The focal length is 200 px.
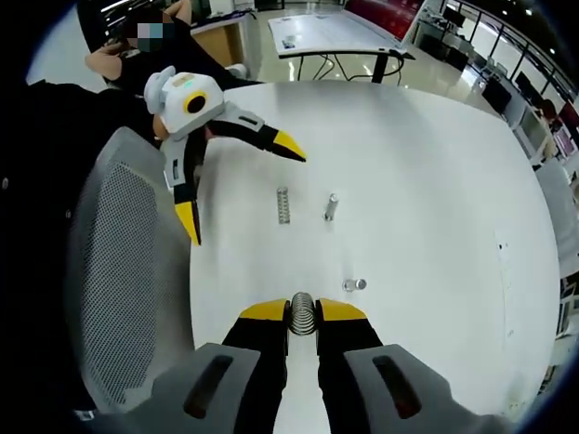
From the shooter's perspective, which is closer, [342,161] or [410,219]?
[410,219]

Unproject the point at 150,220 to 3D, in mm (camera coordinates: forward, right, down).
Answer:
(244, -212, 7)

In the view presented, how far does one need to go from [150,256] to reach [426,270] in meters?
0.410

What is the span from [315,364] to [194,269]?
8.37 inches

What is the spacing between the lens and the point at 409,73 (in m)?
1.812

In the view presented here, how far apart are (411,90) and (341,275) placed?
0.566 metres

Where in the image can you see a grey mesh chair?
[121,274]

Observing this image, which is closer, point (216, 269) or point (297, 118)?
point (216, 269)

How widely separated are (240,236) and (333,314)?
209 mm

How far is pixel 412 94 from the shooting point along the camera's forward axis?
0.405 meters

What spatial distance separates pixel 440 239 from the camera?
251 millimetres

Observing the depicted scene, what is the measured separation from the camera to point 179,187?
0.631 ft

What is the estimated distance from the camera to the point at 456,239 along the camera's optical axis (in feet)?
0.813

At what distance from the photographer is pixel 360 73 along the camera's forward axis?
1.683 m

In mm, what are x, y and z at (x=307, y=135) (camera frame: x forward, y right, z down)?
(340, 32, -151)

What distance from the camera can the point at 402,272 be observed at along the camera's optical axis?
23.8cm

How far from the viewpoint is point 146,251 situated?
22.9 centimetres

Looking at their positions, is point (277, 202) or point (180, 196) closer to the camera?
point (180, 196)
